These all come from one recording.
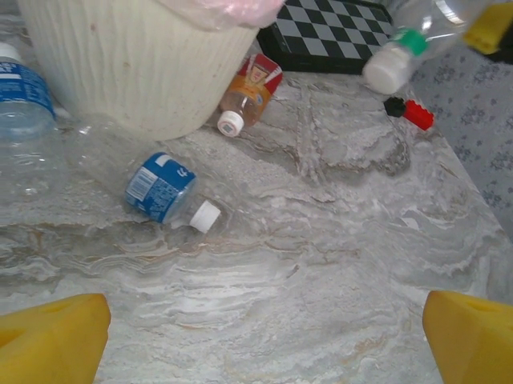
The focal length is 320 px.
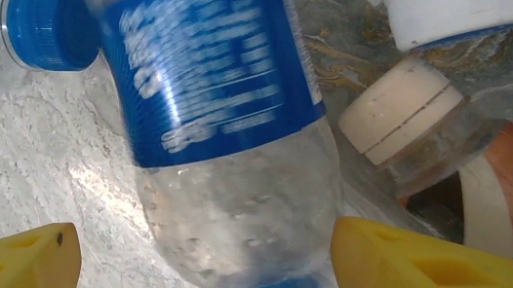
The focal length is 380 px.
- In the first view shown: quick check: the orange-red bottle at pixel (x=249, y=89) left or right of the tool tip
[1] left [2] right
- 1
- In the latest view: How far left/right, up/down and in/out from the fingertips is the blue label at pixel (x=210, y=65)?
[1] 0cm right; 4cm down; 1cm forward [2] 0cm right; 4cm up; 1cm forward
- 2
